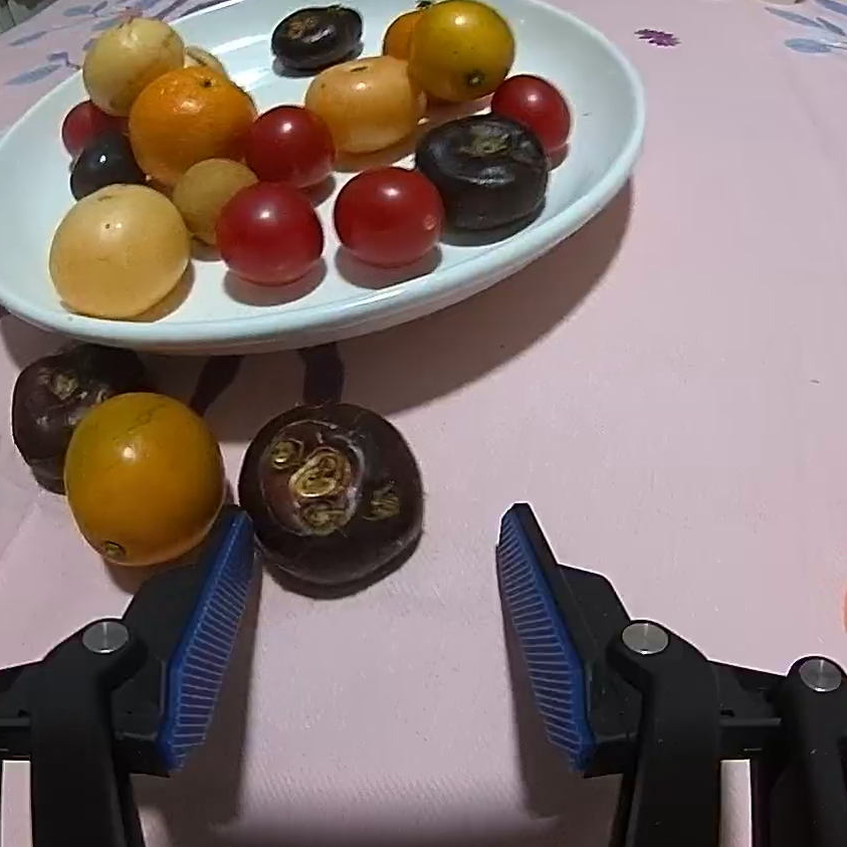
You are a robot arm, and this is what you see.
Between the glossy white ceramic-looking oval plate and the red tomato near (388, 211), the greater distance from the camera belongs to the glossy white ceramic-looking oval plate.
The breadth of the red tomato near (388, 211) is about 3.0 centimeters.
Width-wise, the dark fruit near (333, 492) comes in at 3.6 centimeters.
